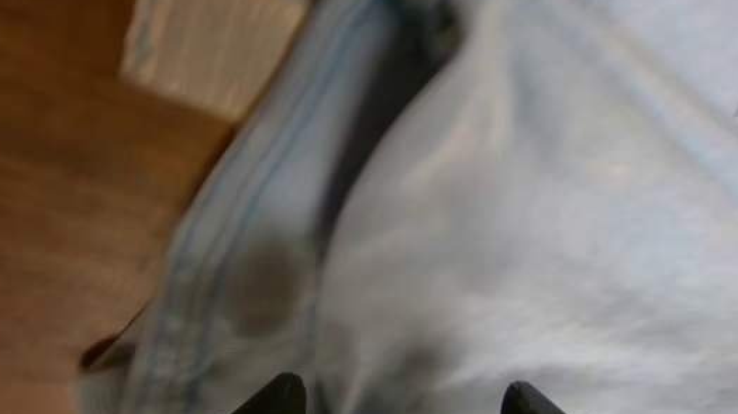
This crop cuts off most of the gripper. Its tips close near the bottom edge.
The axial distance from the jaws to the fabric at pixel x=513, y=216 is 4.2 centimetres.
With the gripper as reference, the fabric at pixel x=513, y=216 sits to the right.
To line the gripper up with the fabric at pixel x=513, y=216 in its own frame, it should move 2.9 centimetres right and 2.3 centimetres up.
